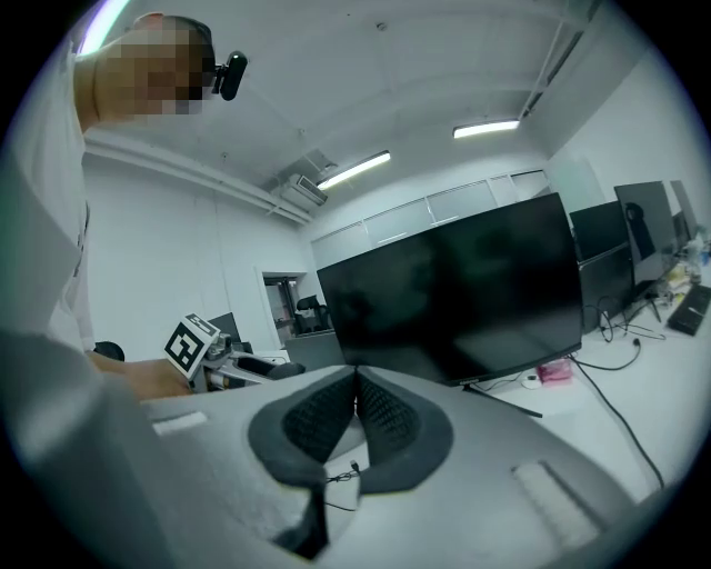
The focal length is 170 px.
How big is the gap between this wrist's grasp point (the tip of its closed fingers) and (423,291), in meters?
0.279

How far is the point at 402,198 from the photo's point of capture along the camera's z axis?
2.882m

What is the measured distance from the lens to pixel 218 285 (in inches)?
66.12

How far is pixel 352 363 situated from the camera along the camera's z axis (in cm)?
42.8

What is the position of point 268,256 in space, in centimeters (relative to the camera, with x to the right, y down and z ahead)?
(-147.4, -44.0, 258.6)

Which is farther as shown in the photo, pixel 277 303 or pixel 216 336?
pixel 277 303

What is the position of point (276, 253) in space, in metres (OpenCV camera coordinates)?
(-1.424, -0.505, 2.770)

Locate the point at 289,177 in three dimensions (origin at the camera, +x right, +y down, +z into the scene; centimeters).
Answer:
(-125.8, -196.9, 270.8)

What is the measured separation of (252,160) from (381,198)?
2.330 m

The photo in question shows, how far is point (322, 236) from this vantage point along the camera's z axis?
11.281ft

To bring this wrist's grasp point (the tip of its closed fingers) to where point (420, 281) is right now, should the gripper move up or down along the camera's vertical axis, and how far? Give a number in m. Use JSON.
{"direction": "up", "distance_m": 0.055}

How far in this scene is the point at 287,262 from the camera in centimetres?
298.1

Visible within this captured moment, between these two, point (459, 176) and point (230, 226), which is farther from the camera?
point (459, 176)

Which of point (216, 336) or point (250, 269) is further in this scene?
point (250, 269)

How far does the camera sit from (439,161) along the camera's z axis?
2581 mm

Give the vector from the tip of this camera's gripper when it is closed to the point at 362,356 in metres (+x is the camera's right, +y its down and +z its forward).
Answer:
(0.023, 0.138, 0.307)

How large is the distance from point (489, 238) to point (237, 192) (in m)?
2.809

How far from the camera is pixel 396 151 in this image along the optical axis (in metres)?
2.786

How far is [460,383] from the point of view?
0.320m

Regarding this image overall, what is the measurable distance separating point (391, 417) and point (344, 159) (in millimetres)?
3594

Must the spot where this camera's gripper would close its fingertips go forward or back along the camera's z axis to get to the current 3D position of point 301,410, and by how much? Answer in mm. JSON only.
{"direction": "back", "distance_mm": 50}

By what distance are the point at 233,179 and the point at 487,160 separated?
13.973 feet

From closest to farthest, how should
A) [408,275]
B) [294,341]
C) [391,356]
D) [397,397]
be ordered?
[397,397] → [408,275] → [391,356] → [294,341]

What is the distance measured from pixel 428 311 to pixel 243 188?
8.822 ft

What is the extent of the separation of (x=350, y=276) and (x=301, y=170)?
3.205 m

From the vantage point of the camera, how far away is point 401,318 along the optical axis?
1.196ft

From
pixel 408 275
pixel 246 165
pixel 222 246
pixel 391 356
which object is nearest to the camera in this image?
pixel 408 275
